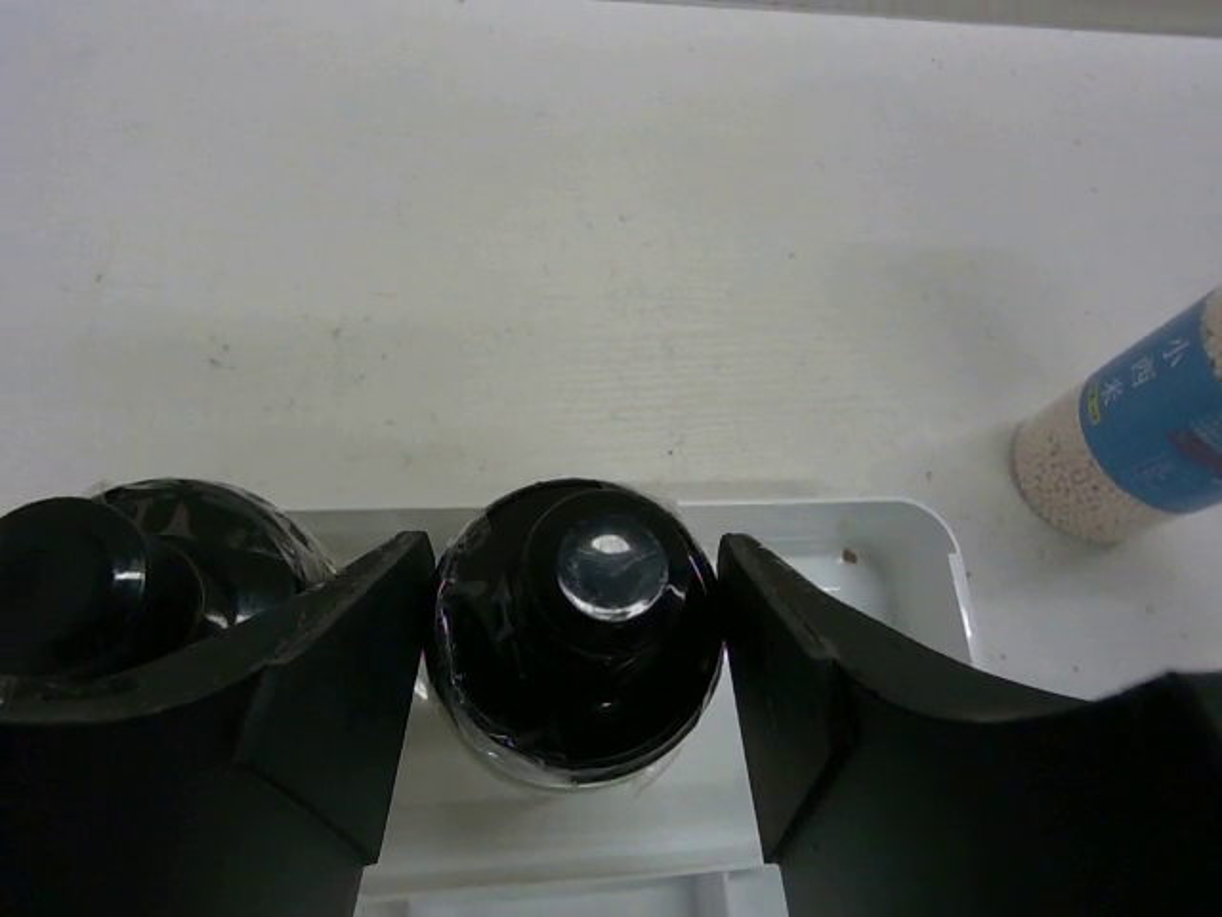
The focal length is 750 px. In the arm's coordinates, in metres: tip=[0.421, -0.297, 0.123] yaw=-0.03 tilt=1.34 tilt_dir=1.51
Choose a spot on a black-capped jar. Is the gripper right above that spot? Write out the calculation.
Black-capped jar: at (573, 640)
Spot straight below the gripper: (573, 552)
Offset right in the picture: about -0.003 m
Offset up in the picture: about -0.024 m
Picture right, in the arm's axes = (cos(yaw), sin(yaw)) = (cos(-0.03), sin(-0.03)) = (1.000, -0.030)
Picture up, in the arm's axes = (-sin(yaw), cos(yaw)) = (0.030, 1.000)
Move = offset right * picture right + offset up * picture up = -0.003 * (1.000, -0.030) + (-0.024) * (0.030, 1.000) = (-0.004, -0.024) m
Target = tip + move = (0.421, -0.297) + (-0.004, -0.024) = (0.417, -0.321) m
Length of the move = sqrt((-0.004)^2 + (-0.024)^2) = 0.024 m
Lined up (within 0.02 m)? 0.024 >= 0.02, so no
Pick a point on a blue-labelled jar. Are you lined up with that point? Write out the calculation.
Blue-labelled jar: at (1127, 430)
Spot straight below the gripper: (573, 552)
Offset right in the picture: about 0.189 m
Offset up in the picture: about 0.068 m
Picture right, in the arm's axes = (cos(yaw), sin(yaw)) = (cos(-0.03), sin(-0.03)) = (1.000, -0.030)
Picture up, in the arm's axes = (-sin(yaw), cos(yaw)) = (0.030, 1.000)
Move = offset right * picture right + offset up * picture up = 0.189 * (1.000, -0.030) + 0.068 * (0.030, 1.000) = (0.191, 0.062) m
Target = tip + move = (0.421, -0.297) + (0.191, 0.062) = (0.612, -0.235) m
Length of the move = sqrt(0.191^2 + 0.062^2) = 0.201 m
Lined up (within 0.02 m)? 0.201 >= 0.02, so no
